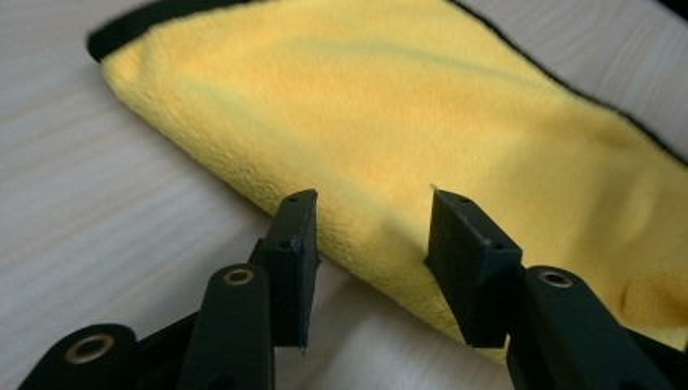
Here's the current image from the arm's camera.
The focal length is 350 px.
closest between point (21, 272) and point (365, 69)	Point (21, 272).
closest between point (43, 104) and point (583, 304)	Point (583, 304).
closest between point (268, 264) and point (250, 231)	Point (268, 264).
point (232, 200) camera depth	127 millimeters.
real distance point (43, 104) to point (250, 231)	92 millimeters.
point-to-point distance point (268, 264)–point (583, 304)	57 millimeters.
